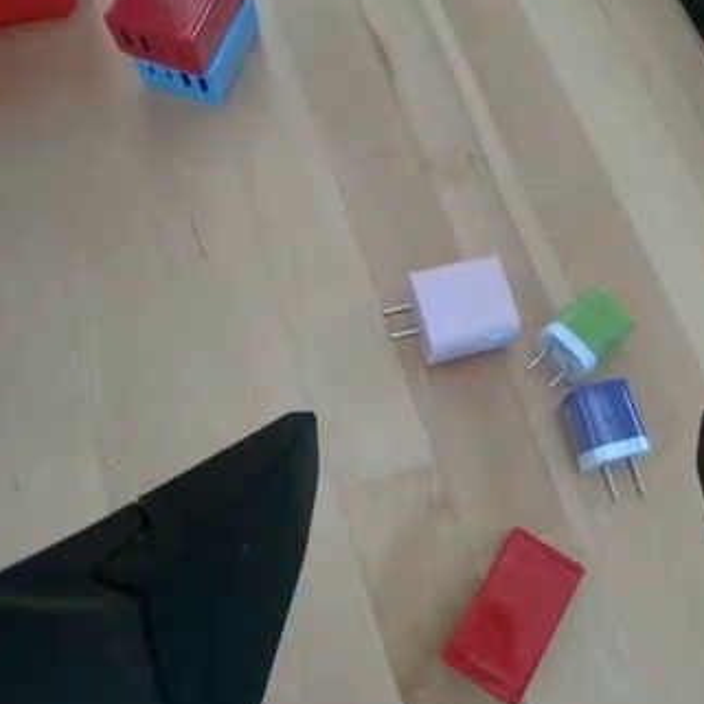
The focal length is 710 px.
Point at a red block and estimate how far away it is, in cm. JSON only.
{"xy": [494, 650], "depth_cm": 28.7}
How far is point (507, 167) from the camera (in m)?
0.386
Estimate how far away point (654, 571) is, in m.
0.319
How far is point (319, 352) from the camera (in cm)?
33.9
